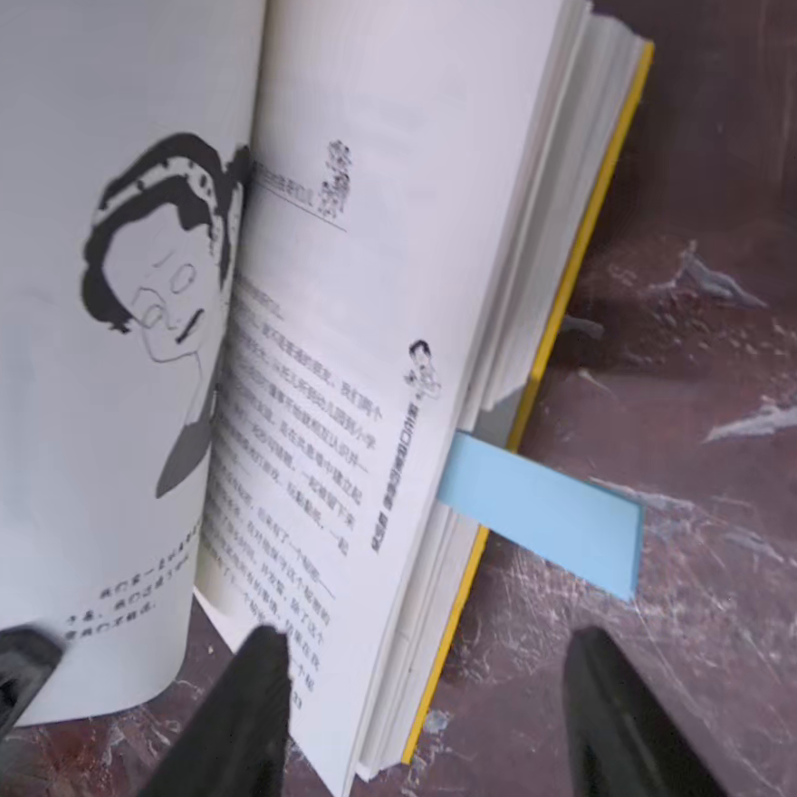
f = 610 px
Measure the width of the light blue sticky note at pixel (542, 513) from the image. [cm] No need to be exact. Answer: ~2cm
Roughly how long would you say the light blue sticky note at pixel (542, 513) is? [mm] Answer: ~49mm
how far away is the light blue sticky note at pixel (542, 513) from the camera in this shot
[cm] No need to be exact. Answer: ~14cm
